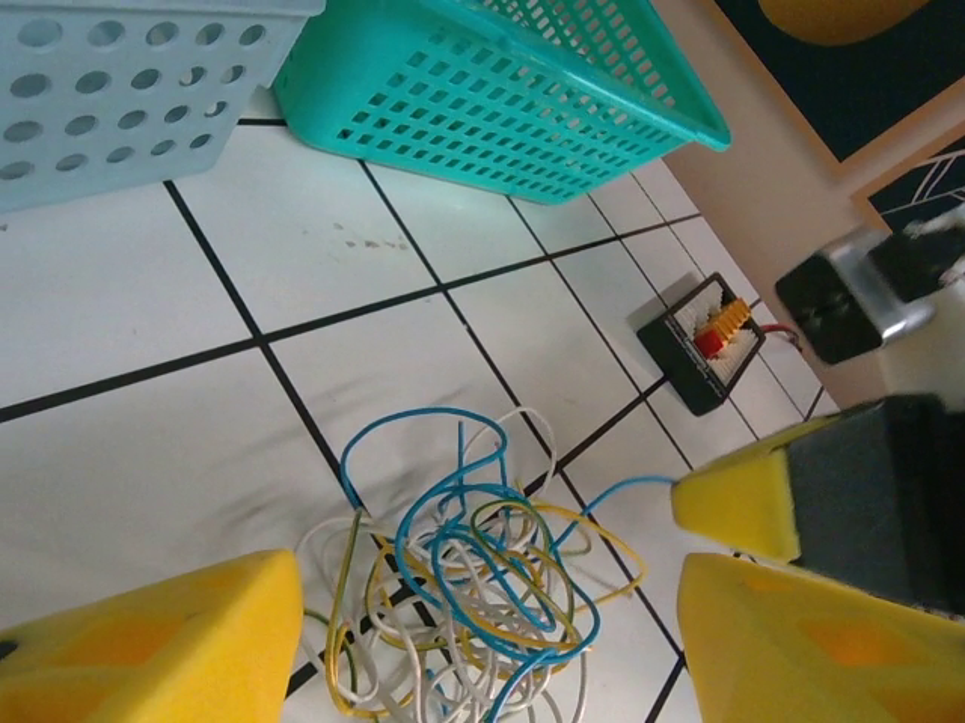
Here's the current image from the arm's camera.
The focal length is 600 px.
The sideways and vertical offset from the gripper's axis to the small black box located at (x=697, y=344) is 14 cm to the right and 9 cm down.
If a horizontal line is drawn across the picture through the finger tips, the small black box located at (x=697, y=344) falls above it.
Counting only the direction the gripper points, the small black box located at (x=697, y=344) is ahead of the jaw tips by 29 cm.
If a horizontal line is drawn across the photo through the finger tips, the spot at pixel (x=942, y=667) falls below it.
